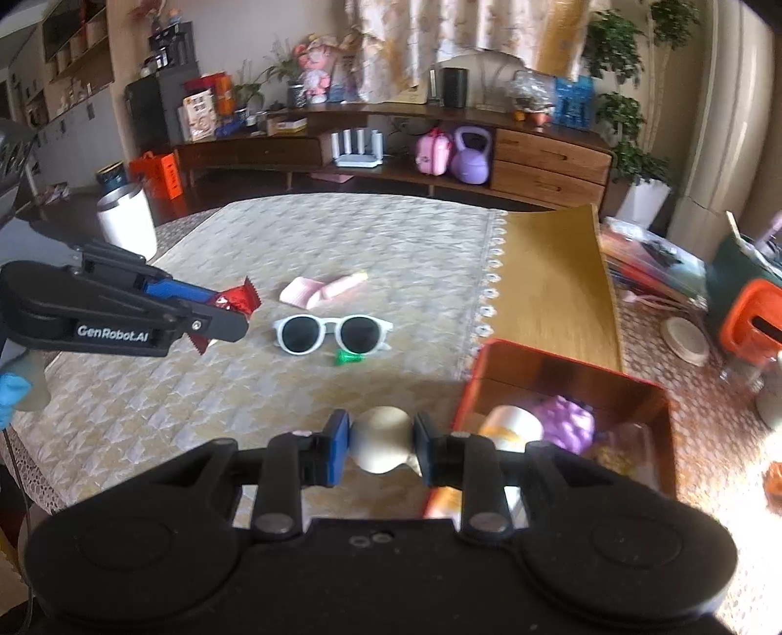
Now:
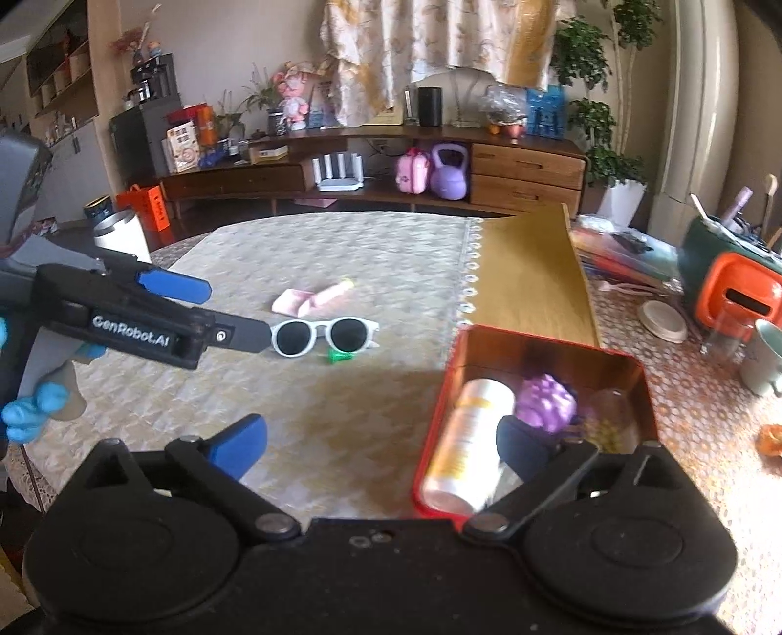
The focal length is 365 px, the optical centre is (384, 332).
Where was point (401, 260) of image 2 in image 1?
[419, 251]
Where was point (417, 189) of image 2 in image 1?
[437, 171]
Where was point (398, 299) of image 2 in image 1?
[414, 296]
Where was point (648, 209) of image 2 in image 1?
[671, 211]
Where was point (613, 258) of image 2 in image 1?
[640, 268]
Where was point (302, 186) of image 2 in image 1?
[319, 161]
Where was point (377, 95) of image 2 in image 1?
[401, 73]
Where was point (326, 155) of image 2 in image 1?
[346, 130]
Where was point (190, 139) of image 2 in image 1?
[207, 108]
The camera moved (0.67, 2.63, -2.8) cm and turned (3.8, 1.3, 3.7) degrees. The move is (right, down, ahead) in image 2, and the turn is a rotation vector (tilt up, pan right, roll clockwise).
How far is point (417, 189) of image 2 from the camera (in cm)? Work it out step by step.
Same point in image 1: (437, 171)
Lens distortion: too large to triangulate
Estimated depth ≈ 162.6 cm
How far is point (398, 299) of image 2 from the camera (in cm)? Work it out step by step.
Same point in image 1: (414, 296)
Lens distortion: small
Without the rotation = (414, 296) rotated by (-3.8, -1.3, -3.7) degrees = (404, 319)
Shift in y = 319 - 299 = 20 px
Pixels from centre = 319 - 332 = -13 px
Depth = (focal length · move down - pixels from centre · move ahead) / shift = (365 · 2.63 - (-13) · (-2.8)) / 20 = (959.95 - 36.4) / 20 = 923.55 / 20 = 46.2 cm
